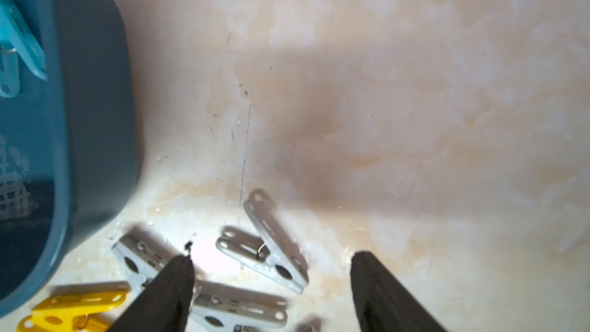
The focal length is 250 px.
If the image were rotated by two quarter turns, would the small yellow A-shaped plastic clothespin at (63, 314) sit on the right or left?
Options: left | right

right

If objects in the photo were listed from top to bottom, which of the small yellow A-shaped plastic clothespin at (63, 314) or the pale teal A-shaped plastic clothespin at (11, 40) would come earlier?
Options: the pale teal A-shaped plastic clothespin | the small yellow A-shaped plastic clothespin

the pale teal A-shaped plastic clothespin

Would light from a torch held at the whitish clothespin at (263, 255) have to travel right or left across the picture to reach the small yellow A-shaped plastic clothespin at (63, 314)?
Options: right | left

left

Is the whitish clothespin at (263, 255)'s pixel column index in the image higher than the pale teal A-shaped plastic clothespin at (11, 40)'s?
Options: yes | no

yes

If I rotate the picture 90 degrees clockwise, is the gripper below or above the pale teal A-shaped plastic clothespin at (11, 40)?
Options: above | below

below

